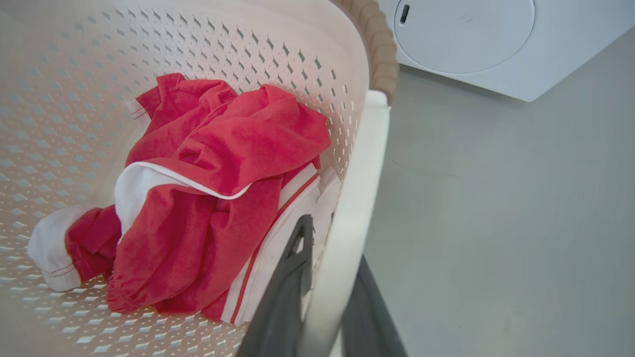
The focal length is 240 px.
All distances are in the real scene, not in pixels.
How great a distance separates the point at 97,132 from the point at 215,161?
164 millimetres

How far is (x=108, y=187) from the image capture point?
0.752ft

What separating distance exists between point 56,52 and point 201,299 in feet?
0.704

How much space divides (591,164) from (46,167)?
0.521 m

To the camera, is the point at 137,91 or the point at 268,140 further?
the point at 137,91

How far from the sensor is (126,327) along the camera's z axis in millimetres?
153

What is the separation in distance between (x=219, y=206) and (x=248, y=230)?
0.024 meters

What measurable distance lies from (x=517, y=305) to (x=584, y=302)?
66 millimetres

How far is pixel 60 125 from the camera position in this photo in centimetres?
19.3

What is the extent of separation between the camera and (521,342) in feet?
0.752

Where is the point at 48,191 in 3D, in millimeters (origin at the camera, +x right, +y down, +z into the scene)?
(-230, -6, 197)

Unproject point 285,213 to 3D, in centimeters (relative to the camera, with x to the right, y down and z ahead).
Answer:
(-2.3, 1.1, 17.3)

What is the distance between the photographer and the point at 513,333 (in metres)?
0.232

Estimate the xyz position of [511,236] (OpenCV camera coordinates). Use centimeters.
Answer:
(19.9, 4.0, 24.8)

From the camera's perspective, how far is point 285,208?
174 millimetres

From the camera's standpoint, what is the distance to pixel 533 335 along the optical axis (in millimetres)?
229

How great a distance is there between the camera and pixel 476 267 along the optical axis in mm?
246

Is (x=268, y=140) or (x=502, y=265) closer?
(x=268, y=140)

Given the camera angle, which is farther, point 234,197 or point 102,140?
point 102,140

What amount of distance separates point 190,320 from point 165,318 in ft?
0.053

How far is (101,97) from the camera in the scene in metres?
0.207
